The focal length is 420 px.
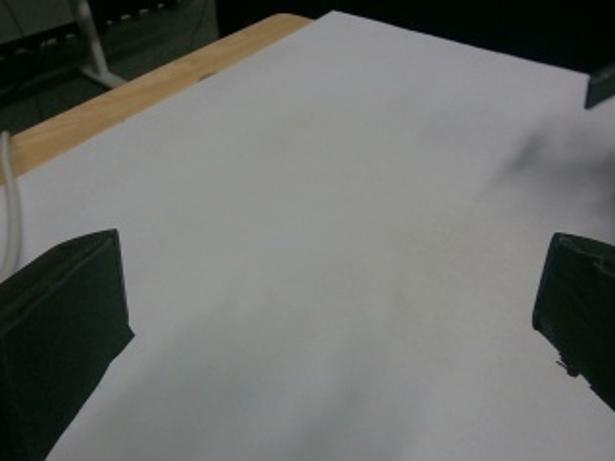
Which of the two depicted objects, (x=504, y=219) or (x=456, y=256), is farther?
(x=504, y=219)

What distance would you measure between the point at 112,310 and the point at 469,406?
210 millimetres

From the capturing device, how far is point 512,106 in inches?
18.09

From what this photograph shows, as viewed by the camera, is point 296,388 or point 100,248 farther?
point 296,388

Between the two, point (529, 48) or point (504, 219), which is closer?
point (504, 219)

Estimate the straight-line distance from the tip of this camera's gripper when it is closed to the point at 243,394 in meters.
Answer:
0.145

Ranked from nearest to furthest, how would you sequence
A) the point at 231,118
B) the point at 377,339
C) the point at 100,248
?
the point at 100,248
the point at 377,339
the point at 231,118

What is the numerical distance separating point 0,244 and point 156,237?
0.361ft

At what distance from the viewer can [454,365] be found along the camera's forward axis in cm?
24.6

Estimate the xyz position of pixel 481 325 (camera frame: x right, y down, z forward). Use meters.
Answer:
(0.109, 0.060, 0.265)

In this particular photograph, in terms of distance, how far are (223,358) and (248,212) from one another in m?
0.123

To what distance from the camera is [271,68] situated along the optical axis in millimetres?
499

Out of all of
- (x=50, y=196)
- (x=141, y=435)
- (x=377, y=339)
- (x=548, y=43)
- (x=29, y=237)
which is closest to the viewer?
(x=141, y=435)

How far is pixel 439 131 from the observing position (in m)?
0.421

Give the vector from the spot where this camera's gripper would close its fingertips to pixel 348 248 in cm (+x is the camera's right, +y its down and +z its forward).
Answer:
(2.5, 0.6, 19.1)

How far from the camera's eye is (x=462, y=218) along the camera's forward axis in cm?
33.3

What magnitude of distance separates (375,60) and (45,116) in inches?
57.64

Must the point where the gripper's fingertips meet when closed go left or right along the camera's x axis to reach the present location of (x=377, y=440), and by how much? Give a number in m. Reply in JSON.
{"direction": "right", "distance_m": 0.031}

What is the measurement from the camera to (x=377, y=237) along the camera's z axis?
31.4 centimetres

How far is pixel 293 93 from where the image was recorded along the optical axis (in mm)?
460

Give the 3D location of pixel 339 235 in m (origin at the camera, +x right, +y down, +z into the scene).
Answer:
(0.023, 0.004, 0.314)

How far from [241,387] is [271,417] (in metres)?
0.024

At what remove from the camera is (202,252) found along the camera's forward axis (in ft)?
0.969

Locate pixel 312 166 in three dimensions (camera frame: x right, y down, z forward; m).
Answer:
(0.004, -0.057, 0.371)

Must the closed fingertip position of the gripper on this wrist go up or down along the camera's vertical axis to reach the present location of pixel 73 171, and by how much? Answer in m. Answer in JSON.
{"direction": "up", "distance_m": 0.058}

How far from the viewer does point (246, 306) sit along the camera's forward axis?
26.6cm

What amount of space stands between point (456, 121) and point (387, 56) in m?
0.161
